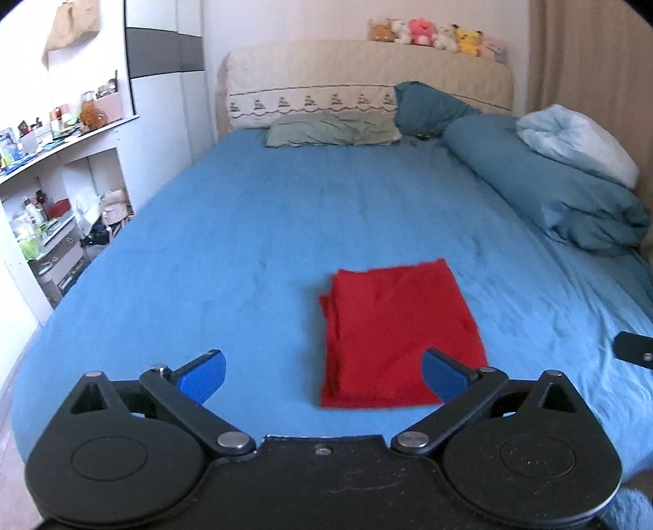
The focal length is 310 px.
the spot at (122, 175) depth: 0.89 m
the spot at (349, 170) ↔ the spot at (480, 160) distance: 0.49 m
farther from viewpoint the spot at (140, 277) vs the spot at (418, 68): the spot at (418, 68)
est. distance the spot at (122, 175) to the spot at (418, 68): 1.67 m
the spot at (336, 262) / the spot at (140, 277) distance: 0.40 m
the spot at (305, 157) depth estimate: 1.15 m
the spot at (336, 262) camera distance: 0.58 m
